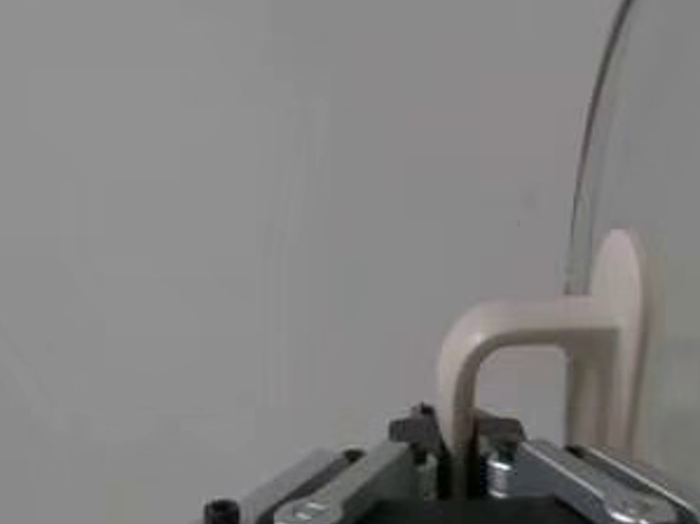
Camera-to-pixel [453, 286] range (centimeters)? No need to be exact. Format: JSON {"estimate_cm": 50}
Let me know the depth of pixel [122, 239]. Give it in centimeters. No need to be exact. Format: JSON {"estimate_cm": 54}
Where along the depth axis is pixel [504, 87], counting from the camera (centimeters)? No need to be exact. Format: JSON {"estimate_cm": 47}
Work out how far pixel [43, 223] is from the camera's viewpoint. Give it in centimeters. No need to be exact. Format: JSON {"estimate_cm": 55}
